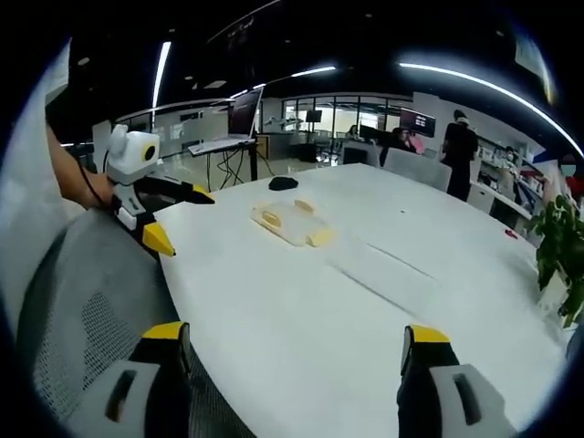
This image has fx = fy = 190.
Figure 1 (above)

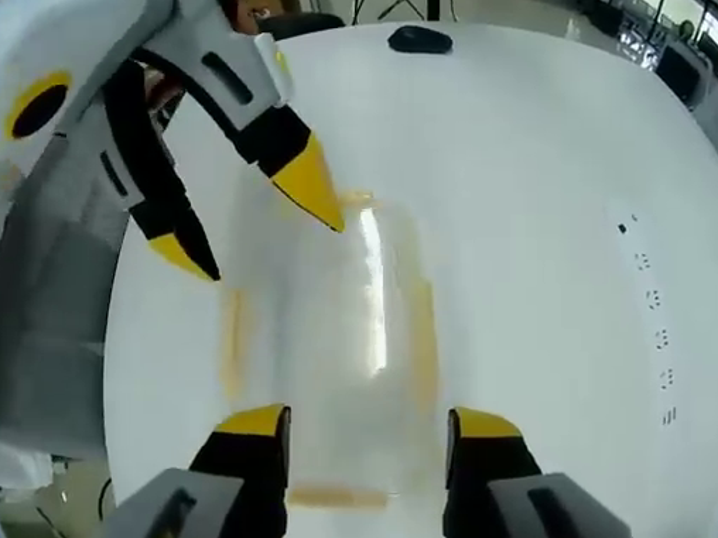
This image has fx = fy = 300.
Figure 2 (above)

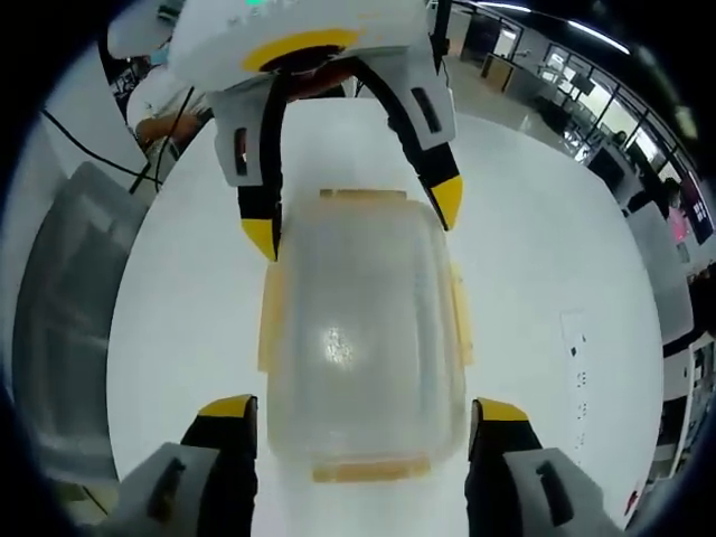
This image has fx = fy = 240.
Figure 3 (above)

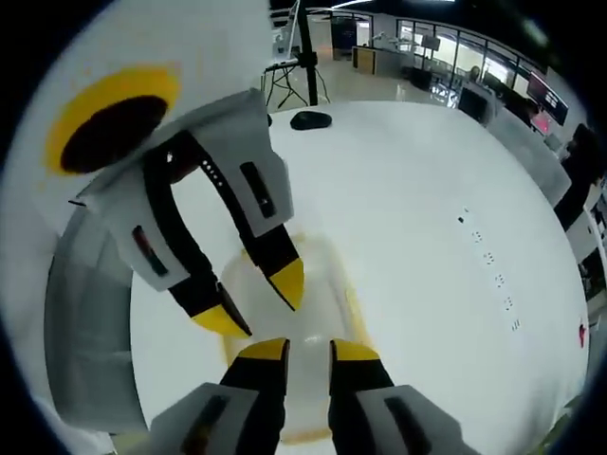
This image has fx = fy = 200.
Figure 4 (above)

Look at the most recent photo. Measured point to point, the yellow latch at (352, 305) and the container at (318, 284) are 2 in apart.
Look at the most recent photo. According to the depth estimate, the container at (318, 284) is 9 in from the camera.
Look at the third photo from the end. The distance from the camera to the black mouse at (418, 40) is 14 in.
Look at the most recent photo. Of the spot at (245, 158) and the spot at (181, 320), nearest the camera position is the spot at (245, 158).
